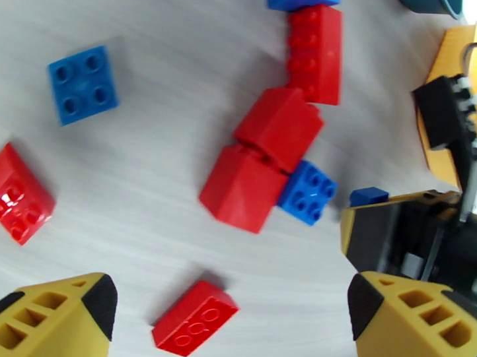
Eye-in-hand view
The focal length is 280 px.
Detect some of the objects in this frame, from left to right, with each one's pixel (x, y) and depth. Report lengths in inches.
- blue toy brick: [82, 85]; 4.5 in
- red toy brick: [205, 308]; 6.8 in
- red toy brick: [241, 191]; 5.9 in
- red toy brick: [281, 125]; 5.9 in
- blue toy brick: [308, 190]; 6.3 in
- red toy brick: [315, 40]; 6.0 in
- blue toy brick: [368, 196]; 7.6 in

